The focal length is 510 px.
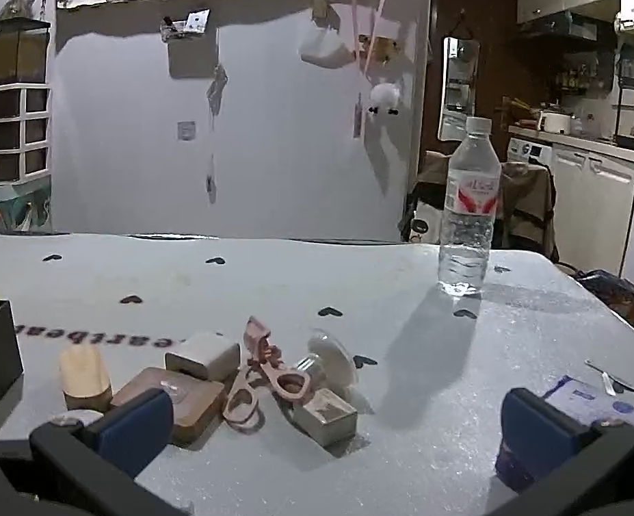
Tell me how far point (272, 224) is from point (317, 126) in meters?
0.316

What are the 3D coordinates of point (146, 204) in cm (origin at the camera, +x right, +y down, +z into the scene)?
(-52.6, -16.3, 150.1)

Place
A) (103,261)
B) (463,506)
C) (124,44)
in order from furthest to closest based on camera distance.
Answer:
(124,44) → (103,261) → (463,506)

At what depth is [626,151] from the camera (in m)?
1.879

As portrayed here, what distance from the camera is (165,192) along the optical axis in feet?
4.900

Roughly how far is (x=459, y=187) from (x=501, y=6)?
328.6cm

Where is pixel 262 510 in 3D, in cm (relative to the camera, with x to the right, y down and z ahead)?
(-3.4, 15.1, 27.7)

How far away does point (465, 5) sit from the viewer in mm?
3185

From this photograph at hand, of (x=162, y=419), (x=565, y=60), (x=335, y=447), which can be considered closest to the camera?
(x=162, y=419)

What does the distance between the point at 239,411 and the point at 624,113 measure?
2894mm

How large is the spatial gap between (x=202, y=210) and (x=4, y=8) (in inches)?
38.61

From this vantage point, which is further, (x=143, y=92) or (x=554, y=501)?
(x=143, y=92)

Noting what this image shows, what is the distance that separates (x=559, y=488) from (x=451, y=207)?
0.580 meters

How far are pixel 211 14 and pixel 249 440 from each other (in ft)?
4.321

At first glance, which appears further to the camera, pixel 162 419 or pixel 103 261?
pixel 103 261

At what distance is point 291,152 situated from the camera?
1457 millimetres

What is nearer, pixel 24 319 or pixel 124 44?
pixel 24 319

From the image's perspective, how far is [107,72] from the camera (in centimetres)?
138.3

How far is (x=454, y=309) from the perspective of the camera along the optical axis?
585mm

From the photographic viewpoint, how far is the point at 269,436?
351mm

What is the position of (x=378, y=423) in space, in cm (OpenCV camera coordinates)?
(4.6, 12.5, 36.8)

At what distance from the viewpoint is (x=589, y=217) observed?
2.179 m

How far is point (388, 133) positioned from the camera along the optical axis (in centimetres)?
143.5
